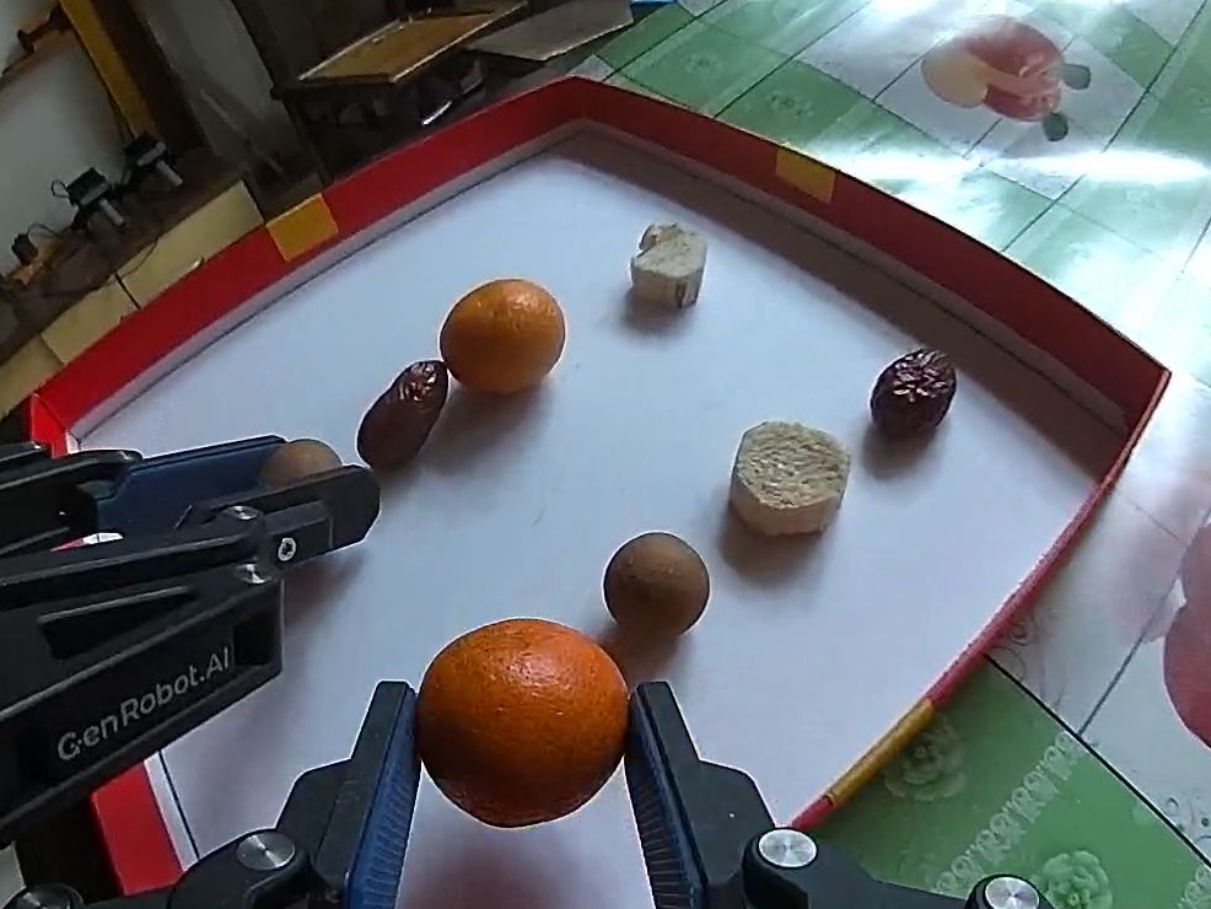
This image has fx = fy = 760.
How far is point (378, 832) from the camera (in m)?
0.087
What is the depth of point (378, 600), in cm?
18.5
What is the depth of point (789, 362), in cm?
20.0
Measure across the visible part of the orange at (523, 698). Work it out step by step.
Actual span ≈ 3.3 cm
Edge pixels: (523, 619), (523, 828)
Span in pixels = 828 - 619 = 209 px
